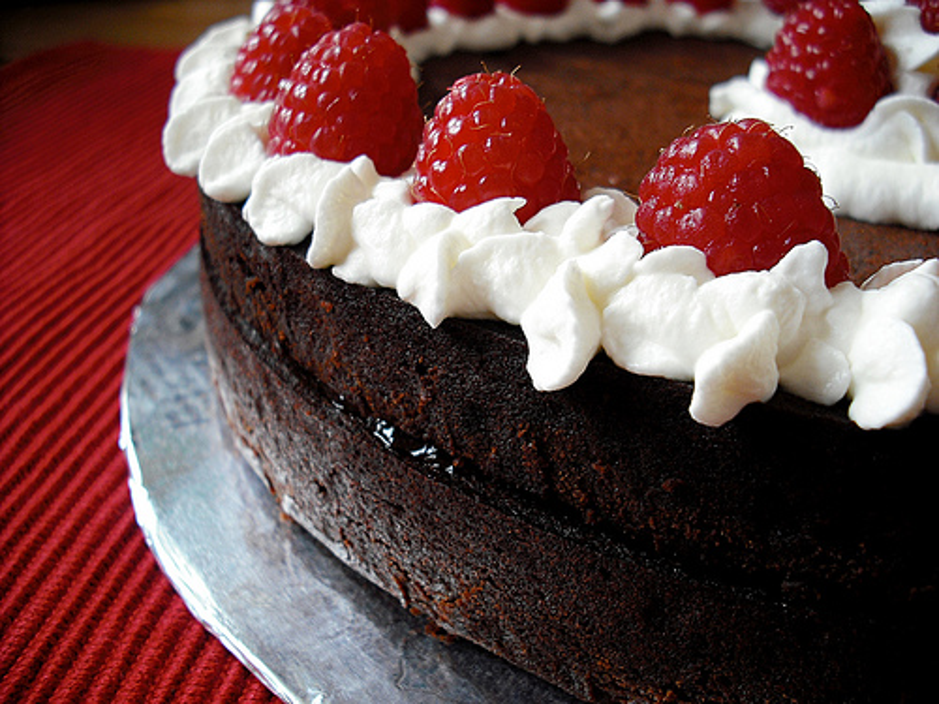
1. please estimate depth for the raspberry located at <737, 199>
15.3 centimeters
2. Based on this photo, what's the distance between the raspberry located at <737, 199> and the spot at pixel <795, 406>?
2.3 centimeters
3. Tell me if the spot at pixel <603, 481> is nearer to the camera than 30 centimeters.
yes
